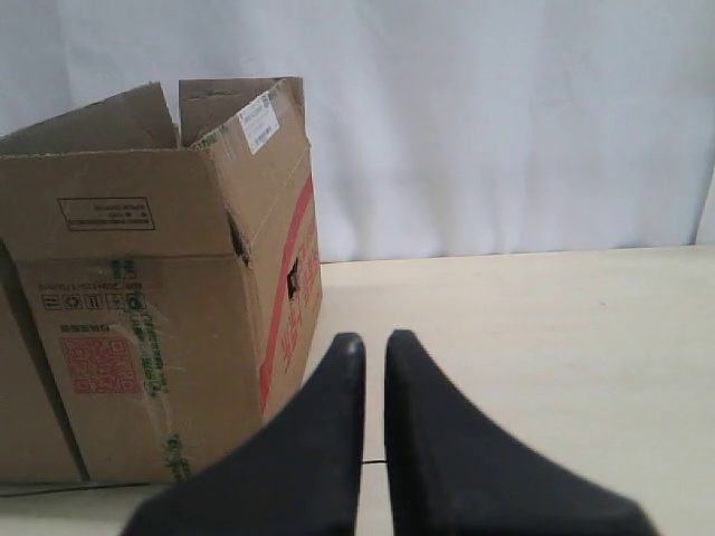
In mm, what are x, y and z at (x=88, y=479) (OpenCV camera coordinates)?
(-194, 169, 402)

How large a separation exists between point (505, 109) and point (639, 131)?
0.497 feet

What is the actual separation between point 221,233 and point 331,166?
370mm

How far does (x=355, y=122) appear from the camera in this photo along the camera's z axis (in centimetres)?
63.8

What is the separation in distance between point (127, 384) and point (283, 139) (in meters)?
0.225

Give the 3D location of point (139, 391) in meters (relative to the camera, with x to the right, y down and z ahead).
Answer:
(-0.140, 0.093, 0.357)

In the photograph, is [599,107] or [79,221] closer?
[79,221]

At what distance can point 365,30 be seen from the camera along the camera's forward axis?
1.951 feet

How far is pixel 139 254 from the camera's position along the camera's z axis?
313 mm

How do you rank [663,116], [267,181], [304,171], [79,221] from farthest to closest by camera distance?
1. [663,116]
2. [304,171]
3. [267,181]
4. [79,221]

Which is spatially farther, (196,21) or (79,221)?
(196,21)

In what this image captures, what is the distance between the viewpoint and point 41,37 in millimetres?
620

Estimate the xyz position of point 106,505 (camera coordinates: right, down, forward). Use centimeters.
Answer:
(-17.4, 18.1, 38.8)

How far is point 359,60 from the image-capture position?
0.609m

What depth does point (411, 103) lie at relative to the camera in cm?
62.5

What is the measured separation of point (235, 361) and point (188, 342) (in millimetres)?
31

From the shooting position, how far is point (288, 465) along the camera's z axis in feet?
0.215

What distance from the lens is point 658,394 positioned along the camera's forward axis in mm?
439

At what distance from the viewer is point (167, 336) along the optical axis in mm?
338

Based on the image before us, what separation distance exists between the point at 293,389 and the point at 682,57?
523 millimetres

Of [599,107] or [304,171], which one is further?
[599,107]

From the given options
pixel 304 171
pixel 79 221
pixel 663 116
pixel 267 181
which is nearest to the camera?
pixel 79 221

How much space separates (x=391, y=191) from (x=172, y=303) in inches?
15.33
